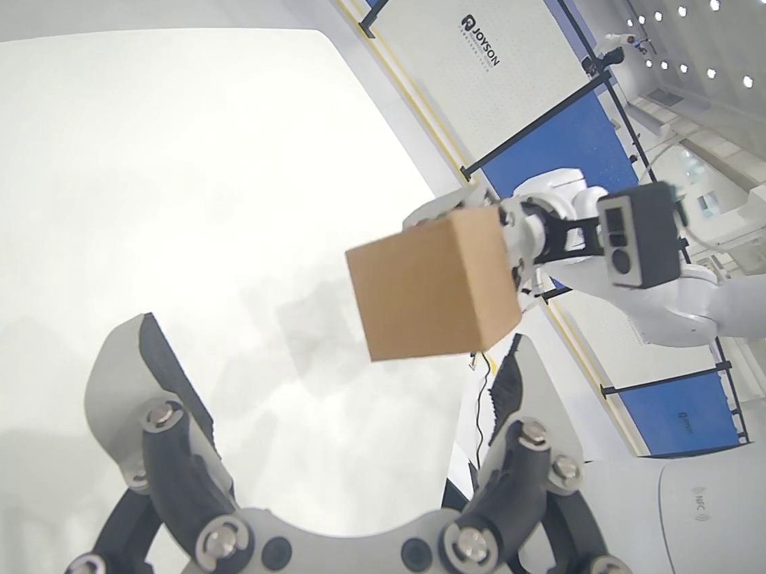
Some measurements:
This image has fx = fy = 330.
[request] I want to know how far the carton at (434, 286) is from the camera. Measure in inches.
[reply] Maybe 7.5 in.
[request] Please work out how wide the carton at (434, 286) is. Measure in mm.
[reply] Roughly 106 mm.
